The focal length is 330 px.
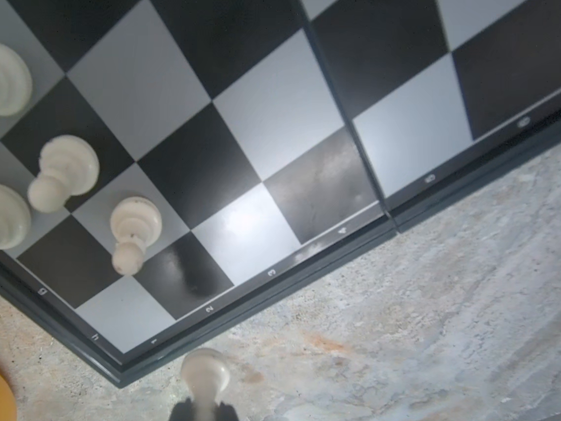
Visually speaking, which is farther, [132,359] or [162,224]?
[132,359]

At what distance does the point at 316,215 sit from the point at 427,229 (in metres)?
0.065

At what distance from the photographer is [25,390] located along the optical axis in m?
0.143

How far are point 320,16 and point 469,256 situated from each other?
4.94 inches

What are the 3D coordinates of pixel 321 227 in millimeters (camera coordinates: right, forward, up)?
(12, 117, -6)

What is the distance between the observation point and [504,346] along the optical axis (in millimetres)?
206

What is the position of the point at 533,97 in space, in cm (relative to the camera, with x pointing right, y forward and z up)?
(6.7, 11.6, 2.9)

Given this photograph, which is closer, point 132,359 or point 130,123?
point 130,123

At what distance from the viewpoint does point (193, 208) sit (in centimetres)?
10.2

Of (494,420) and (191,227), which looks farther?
(494,420)

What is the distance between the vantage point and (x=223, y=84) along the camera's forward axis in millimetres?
89

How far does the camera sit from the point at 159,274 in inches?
4.29

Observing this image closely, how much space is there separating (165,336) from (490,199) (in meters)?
0.140

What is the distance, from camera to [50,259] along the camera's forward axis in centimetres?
9.6

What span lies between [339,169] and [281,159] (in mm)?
19

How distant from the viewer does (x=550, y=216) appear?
0.169 metres

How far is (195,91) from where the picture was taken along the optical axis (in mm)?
87

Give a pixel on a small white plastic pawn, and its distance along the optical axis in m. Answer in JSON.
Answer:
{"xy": [203, 371], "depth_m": 0.095}
